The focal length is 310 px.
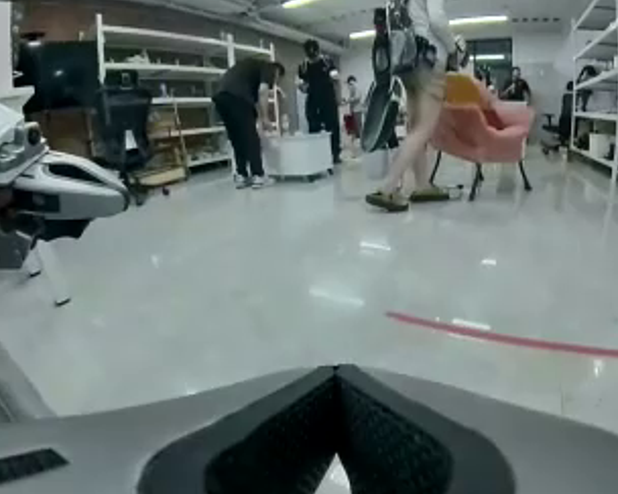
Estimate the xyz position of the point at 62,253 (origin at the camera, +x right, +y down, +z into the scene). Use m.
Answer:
(-1.386, 0.062, 1.505)

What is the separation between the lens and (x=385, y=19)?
138.9cm

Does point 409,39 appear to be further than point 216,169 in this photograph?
No

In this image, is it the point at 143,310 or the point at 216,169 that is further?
the point at 216,169

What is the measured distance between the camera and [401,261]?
111.9 cm

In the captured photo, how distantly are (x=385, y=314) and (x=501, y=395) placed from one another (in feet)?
1.23

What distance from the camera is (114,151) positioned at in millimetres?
2264

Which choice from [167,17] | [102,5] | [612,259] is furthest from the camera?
[167,17]

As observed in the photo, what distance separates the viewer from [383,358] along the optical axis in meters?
0.68

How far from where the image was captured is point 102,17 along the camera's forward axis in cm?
291.2

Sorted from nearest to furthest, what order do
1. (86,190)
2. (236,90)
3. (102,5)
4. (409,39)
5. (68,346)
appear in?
1. (86,190)
2. (68,346)
3. (409,39)
4. (236,90)
5. (102,5)

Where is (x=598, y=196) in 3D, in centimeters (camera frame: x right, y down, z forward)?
(208.9, -32.3, 164.4)

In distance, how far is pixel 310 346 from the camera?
0.74 meters

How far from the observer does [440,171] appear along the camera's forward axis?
264.7 centimetres

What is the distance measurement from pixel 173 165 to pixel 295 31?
11.597 feet

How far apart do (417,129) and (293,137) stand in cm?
131.9

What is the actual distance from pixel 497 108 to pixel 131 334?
2.50 m

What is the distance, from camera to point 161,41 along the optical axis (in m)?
3.37

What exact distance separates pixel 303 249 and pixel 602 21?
14.183ft

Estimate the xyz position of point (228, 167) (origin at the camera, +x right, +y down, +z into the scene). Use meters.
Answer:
(-1.182, -1.136, 4.325)

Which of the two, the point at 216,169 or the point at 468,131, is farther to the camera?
the point at 216,169

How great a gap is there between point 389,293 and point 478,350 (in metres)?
0.33

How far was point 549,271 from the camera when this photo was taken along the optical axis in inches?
35.17
